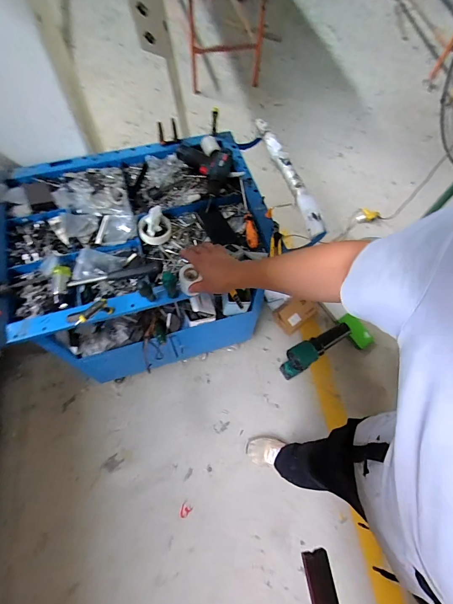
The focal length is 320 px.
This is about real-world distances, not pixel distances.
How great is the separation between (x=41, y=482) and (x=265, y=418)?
94.8cm

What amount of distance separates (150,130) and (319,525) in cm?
251.9

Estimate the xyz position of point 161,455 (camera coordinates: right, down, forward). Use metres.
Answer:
(-0.276, 0.647, 1.340)

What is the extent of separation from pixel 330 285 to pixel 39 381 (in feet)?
4.586

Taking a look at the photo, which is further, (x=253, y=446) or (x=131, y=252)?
(x=253, y=446)

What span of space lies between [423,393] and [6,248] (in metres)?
1.016

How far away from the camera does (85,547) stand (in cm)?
120.7

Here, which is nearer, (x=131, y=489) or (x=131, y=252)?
(x=131, y=252)

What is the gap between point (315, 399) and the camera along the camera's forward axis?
1.485 meters

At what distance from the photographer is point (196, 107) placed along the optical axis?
7.455 feet

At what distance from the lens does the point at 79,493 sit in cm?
126.8

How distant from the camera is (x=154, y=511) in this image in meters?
1.251

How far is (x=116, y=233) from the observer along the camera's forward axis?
903 millimetres

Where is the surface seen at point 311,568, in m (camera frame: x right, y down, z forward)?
(0.139, 0.438, 0.522)

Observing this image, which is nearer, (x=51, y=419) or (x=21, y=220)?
(x=21, y=220)

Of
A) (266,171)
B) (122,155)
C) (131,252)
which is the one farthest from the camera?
(266,171)

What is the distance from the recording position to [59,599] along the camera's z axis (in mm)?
1144

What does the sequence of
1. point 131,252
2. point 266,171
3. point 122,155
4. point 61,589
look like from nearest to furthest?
point 131,252 → point 122,155 → point 61,589 → point 266,171

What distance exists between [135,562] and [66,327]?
3.262ft

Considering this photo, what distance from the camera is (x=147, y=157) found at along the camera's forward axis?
1.027 m

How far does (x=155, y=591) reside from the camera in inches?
44.77

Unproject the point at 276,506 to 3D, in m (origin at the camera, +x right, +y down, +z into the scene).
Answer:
(0.202, 0.829, 1.286)

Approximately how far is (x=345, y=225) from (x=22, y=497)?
2015 mm
